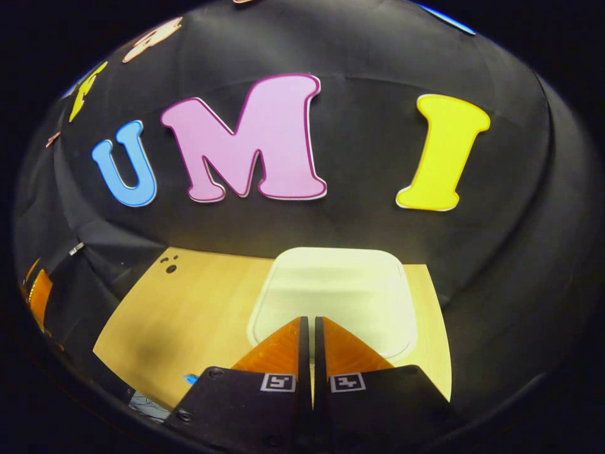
Q1. Say the depth of the light wooden desktop at pixel (x=191, y=315). Roughly is fine. Answer in a sentence.
A1. The estimated depth of the light wooden desktop at pixel (x=191, y=315) from the camera is 499 mm.

Q2. What's the distance to pixel (x=237, y=224) from the camera position? Roughly is fine. Answer in a sentence.
A2. In this image, the depth of pixel (x=237, y=224) is roughly 545 mm.

Q3. What distance is pixel (x=215, y=351) from the camera at? Roughly is fine. Answer in a sentence.
A3. Along the camera's viewing axis, pixel (x=215, y=351) is 393 mm out.

Q4. Okay, pixel (x=215, y=186) versus pixel (x=338, y=81): which one's closer to the camera? Answer in a sentence.
A4. Comparing pixel (x=215, y=186) and pixel (x=338, y=81), the smaller distance from the camera belongs to pixel (x=338, y=81).

Q5. How far is pixel (x=237, y=223) from me, looking through this camera? Roughly is fine. Answer in a sentence.
A5. From the lens, pixel (x=237, y=223) is about 545 mm away.

Q6. Which is at a greater distance from the camera, pixel (x=244, y=304) or pixel (x=316, y=110)? Answer in a sentence.
A6. In terms of distance to the camera, between pixel (x=244, y=304) and pixel (x=316, y=110) the larger belongs to pixel (x=244, y=304).

Q7. For the log: distance between the light wooden desktop at pixel (x=191, y=315) and pixel (x=215, y=351)? Roughly is fine. Answer in a sentence.
A7. The direct distance between the light wooden desktop at pixel (x=191, y=315) and pixel (x=215, y=351) works out to 166 mm.

